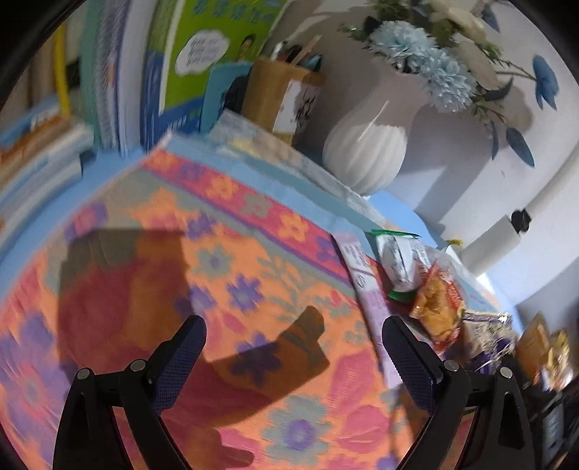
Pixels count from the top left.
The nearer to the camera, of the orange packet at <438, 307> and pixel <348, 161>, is the orange packet at <438, 307>.
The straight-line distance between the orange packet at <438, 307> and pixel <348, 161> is 0.167 m.
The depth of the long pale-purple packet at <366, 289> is 0.168 m.
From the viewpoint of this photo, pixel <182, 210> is 0.159 m away.
